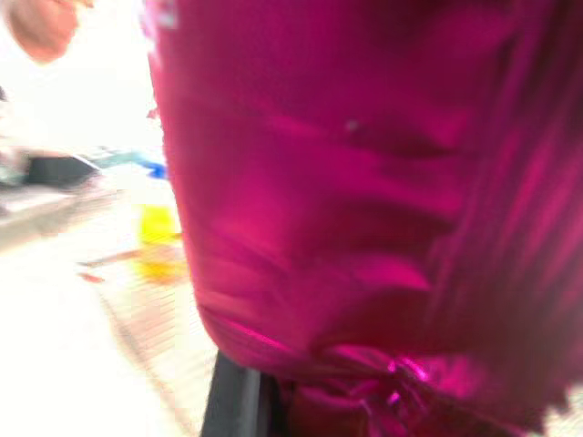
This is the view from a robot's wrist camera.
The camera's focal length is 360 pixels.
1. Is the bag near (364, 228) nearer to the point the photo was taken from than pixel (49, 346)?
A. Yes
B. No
A.
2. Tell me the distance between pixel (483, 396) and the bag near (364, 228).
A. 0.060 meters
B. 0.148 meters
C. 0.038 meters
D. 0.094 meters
C.
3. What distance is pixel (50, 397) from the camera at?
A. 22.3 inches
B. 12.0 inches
B.
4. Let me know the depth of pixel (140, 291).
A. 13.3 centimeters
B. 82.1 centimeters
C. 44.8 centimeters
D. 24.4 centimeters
C.
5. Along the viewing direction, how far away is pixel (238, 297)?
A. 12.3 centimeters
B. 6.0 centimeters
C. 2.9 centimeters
B.
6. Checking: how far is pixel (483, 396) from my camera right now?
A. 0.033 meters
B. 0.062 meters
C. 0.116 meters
B.
